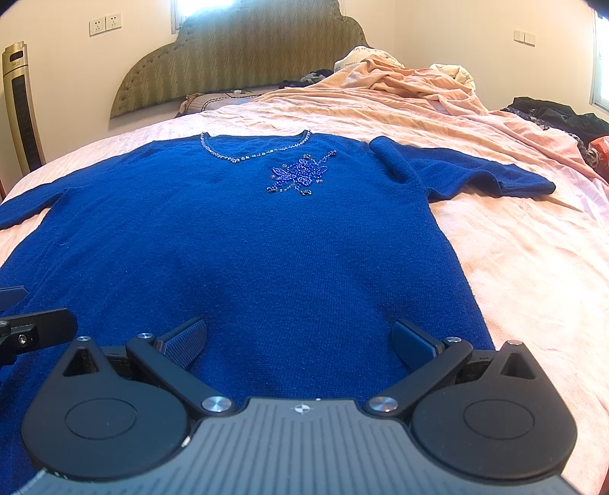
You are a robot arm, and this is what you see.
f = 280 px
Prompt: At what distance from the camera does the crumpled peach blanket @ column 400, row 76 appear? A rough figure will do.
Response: 76 cm.

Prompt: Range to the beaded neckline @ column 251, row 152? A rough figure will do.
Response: 34 cm.

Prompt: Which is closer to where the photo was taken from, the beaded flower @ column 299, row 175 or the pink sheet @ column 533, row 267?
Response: The pink sheet.

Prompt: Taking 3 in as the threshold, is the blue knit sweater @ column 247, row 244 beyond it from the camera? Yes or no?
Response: Yes.

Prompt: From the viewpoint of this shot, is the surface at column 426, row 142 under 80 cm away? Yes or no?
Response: Yes.

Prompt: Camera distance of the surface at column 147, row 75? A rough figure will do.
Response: 102 cm.

